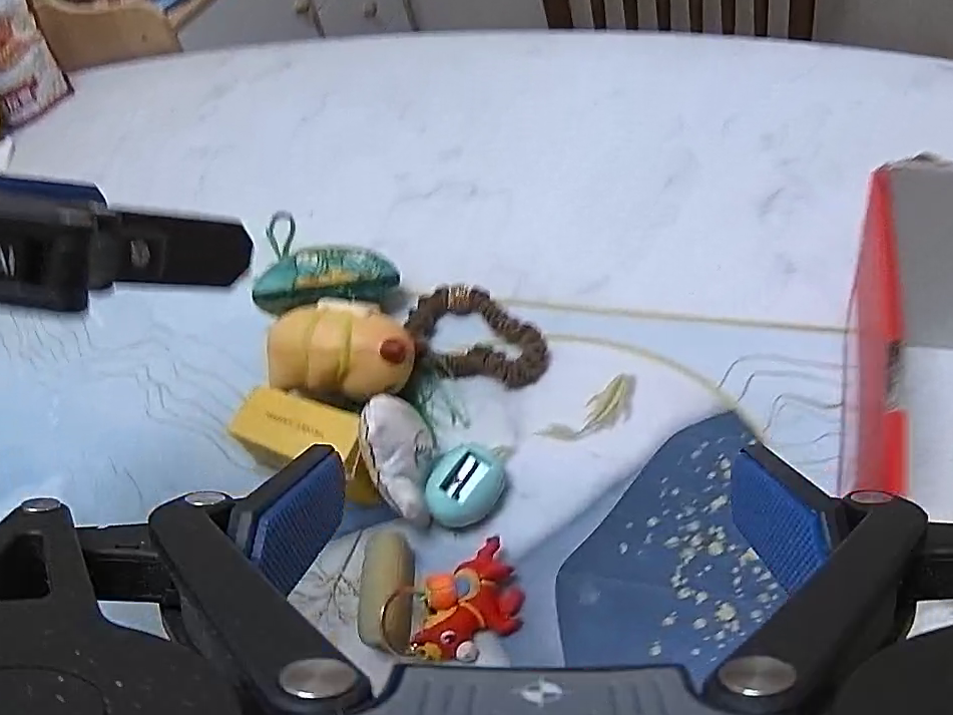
Prompt: Teleop here, how wide is the yellow toy at x=326, y=349 so I can set the jaws in centimeters?
Response: 4.5 cm

Prompt: Could you work out the distance between the yellow toy at x=326, y=349 and the light blue pencil sharpener at x=465, y=484 in centimeters?
Response: 9.5 cm

Prompt: Jaw opening for the light blue pencil sharpener in centimeters?
Response: 3.1 cm

Prompt: the depth at the yellow toy at x=326, y=349 in centimeters?
Response: 34.8 cm

